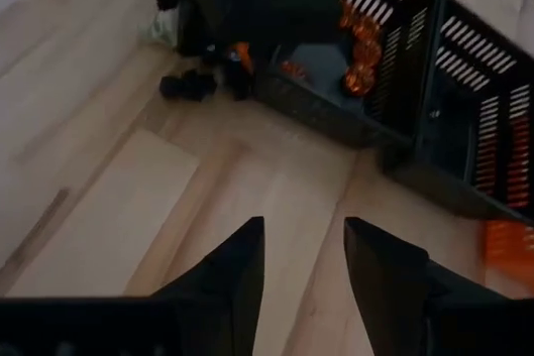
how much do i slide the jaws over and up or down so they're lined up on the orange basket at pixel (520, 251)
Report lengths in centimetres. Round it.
That's 16 centimeters right and 7 centimeters down.
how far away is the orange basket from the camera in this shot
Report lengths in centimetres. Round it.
Its depth is about 23 centimeters.
